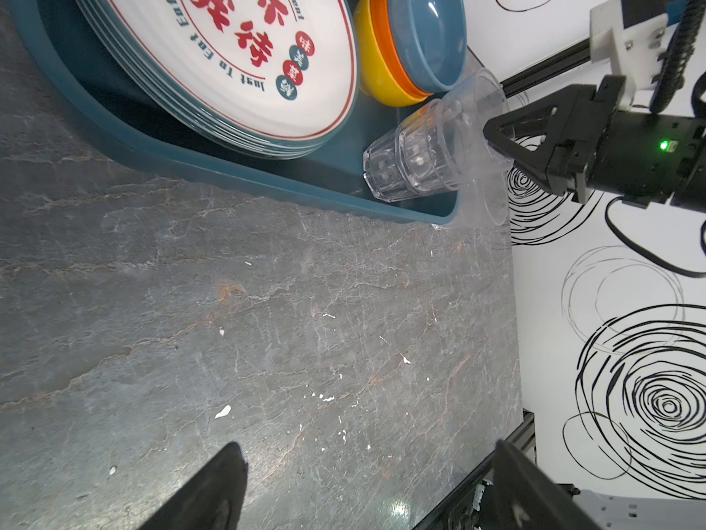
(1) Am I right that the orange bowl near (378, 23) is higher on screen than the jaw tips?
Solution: yes
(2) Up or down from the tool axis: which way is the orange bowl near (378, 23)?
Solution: up
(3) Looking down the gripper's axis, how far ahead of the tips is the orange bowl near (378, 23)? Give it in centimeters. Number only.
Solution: 28.4
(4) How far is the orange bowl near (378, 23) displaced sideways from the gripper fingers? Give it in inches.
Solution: 0.5 right
